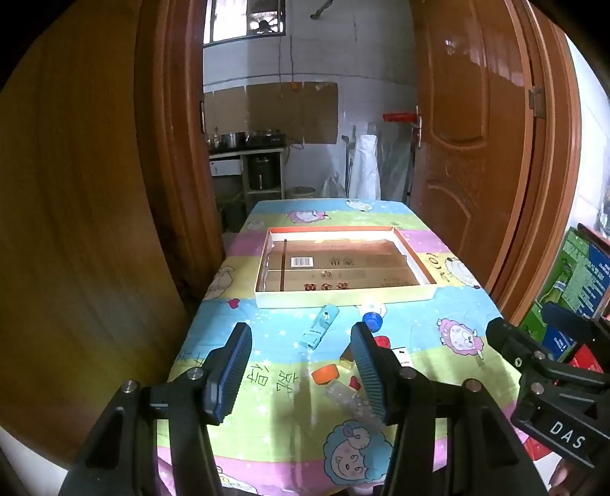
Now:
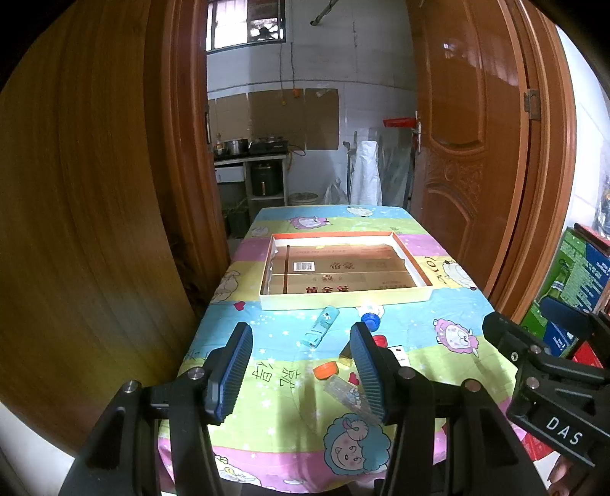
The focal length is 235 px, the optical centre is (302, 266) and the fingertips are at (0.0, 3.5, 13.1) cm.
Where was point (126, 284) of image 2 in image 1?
[110, 280]
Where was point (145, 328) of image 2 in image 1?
[130, 328]
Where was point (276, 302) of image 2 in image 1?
[273, 300]
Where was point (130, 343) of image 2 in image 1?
[115, 345]
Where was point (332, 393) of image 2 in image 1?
[333, 399]
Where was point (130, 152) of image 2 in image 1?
[117, 141]
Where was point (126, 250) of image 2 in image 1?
[110, 244]
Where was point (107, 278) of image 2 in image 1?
[88, 275]
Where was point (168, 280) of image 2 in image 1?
[157, 276]
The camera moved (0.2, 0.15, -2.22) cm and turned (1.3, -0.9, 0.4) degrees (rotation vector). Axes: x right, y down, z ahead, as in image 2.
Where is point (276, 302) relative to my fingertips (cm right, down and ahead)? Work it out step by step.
In image 1: (273, 300)
Lens distortion: small
With the camera's turn undone = (273, 300) rotated by (-1.3, 0.9, -0.4) degrees = (277, 306)
Shift in y = 306 - 302 = 4 px, too small to triangulate
Depth ≈ 36.8 cm
Right of the camera = (x - centre x) * depth / focal length = (276 - 302) * 36.8 / 235 = -4.1 cm
Down from the camera = (y - centre y) * depth / focal length = (302 - 266) * 36.8 / 235 = 5.6 cm
From the fingertips = (right, down, depth) - fingertips = (-4.1, 5.6, 36.8) - (0.0, 3.5, 13.1) = (-4.1, 2.1, 23.7) cm
Between the fingers? no
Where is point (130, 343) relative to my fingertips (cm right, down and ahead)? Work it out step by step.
In image 1: (115, 345)
Lens distortion: too large to triangulate
Depth ≈ 19.3 cm
Right of the camera ≈ -18.6 cm
Down from the camera ≈ 8.3 cm
From the fingertips = (right, down, depth) - fingertips = (-18.6, 8.3, 19.3) - (0.0, 3.5, 13.1) = (-18.6, 4.8, 6.2) cm
Between the fingers? no
